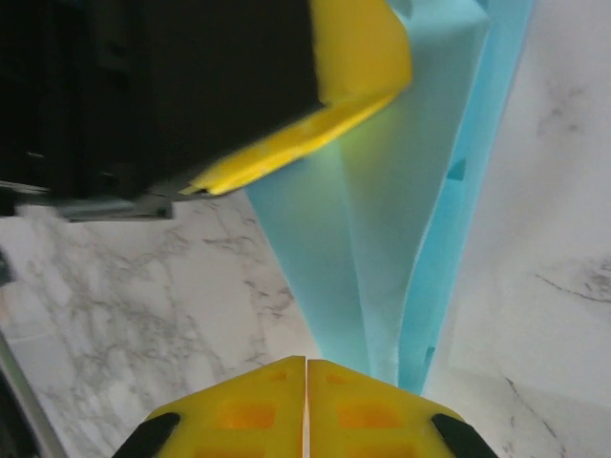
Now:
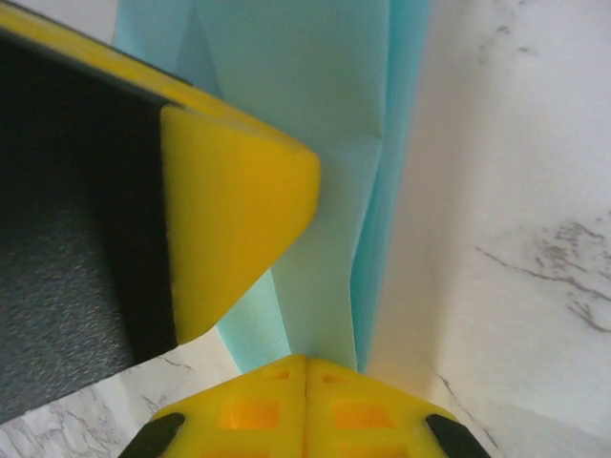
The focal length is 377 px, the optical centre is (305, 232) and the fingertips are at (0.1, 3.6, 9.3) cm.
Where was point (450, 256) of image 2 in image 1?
[514, 280]
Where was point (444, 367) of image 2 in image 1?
[509, 370]
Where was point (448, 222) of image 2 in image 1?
[512, 255]
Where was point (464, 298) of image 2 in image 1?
[525, 314]
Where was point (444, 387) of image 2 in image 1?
[509, 387]
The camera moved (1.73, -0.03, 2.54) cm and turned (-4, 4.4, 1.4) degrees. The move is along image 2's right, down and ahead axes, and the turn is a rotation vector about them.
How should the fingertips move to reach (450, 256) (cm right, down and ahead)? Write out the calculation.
Match in image 1: (514, 280)
Lens distortion: small
Without the rotation = (514, 280) rotated by (4, -4.4, -1.4) degrees = (477, 248)
Parallax in x = 477 - 450 = 27 px
Pixels from centre = 477 - 305 = 172 px
Depth = (focal length * move right - pixels from centre * move ahead) / parallax = (377 * 1.73 - 172 * 2.54) / 27 = (652.21 - 436.88) / 27 = 215.33 / 27 = 8.0 cm
Right of the camera = (x - centre x) * depth / focal length = (450 - 305) * 8.0 / 377 = 3.1 cm
Down from the camera = (y - centre y) * depth / focal length = (256 - 232) * 8.0 / 377 = 0.5 cm
Offset = (right, down, depth) - fingertips = (3.1, 0.5, 8.0) - (0.1, 3.6, 9.3) = (3.0, -3.1, -1.3) cm
Between the fingers? no
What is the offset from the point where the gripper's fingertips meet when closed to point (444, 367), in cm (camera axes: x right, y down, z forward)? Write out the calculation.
Match in image 1: (509, 370)
Lens distortion: small
Without the rotation = (509, 370) rotated by (4, -4.4, -1.4) degrees = (472, 332)
Parallax in y = 332 - 367 = -35 px
Pixels from centre = 332 - 232 = 100 px
Depth = (focal length * move down - pixels from centre * move ahead) / parallax = (377 * (-0.03) - 100 * 2.54) / (-35) = (-11.31 - 254) / (-35) = -265.31 / (-35) = 7.6 cm
Right of the camera = (x - centre x) * depth / focal length = (444 - 305) * 7.6 / 377 = 2.8 cm
Down from the camera = (y - centre y) * depth / focal length = (367 - 232) * 7.6 / 377 = 2.7 cm
Offset = (right, down, depth) - fingertips = (2.8, 2.7, 7.6) - (0.1, 3.6, 9.3) = (2.7, -0.9, -1.7) cm
Between the fingers? maybe
